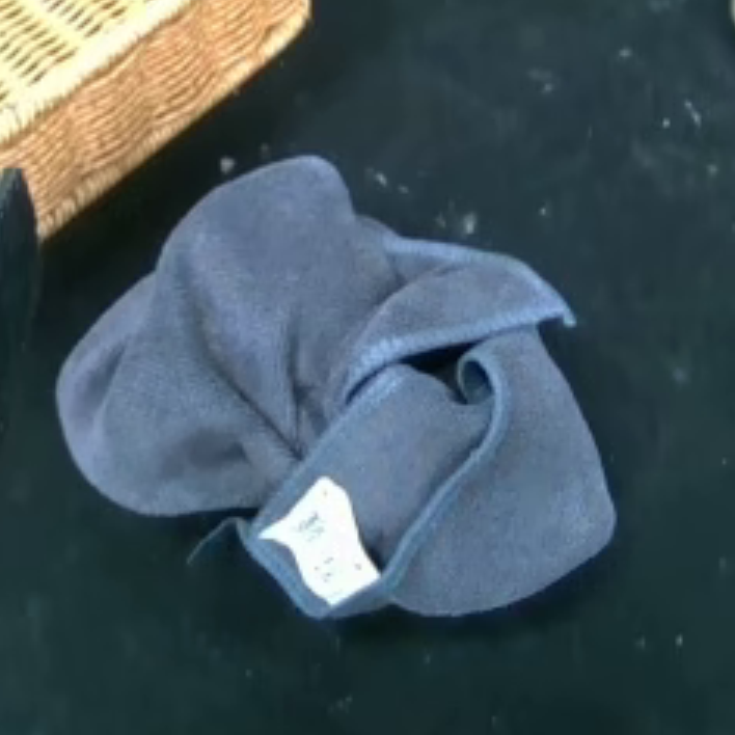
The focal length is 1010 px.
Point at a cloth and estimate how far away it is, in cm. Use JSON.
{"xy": [331, 403], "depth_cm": 26.8}
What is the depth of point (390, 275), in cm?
29.5
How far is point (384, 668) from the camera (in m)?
0.289
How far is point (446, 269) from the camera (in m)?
0.309
